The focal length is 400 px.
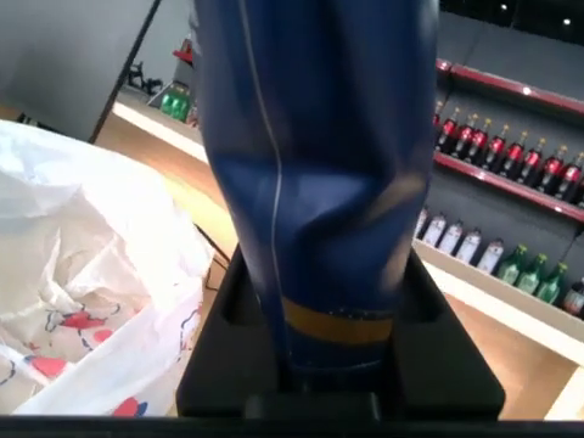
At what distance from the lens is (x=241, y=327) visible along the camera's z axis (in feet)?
0.262

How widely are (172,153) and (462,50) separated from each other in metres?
2.335

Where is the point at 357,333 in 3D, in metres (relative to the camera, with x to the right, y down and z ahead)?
(0.011, 0.020, 0.068)

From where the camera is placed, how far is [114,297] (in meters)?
0.416

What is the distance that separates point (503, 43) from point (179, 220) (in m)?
2.583

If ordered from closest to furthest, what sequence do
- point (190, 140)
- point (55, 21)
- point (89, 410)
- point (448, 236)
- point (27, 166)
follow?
point (89, 410), point (27, 166), point (190, 140), point (55, 21), point (448, 236)

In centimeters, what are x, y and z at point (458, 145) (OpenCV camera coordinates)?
(93.9, -41.7, 224.9)

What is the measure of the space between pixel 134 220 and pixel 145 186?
34 millimetres

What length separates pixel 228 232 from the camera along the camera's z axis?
2.123ft

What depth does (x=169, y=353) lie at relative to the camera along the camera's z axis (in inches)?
10.25

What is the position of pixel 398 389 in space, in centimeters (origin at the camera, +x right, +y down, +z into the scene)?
(1.8, 3.0, 6.8)

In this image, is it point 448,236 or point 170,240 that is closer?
point 170,240

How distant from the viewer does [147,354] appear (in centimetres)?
24.9

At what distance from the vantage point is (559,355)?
0.388 m

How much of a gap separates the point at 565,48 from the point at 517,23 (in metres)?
0.291

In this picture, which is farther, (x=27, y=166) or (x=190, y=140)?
(x=190, y=140)

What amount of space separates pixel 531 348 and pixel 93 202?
47.1 centimetres

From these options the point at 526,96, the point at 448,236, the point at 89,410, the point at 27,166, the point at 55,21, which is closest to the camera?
the point at 89,410

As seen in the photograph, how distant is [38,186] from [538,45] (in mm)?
2661

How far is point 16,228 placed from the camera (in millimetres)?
389

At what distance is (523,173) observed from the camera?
2.052 m

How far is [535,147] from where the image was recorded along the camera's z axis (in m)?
2.086

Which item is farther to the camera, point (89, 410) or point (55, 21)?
point (55, 21)
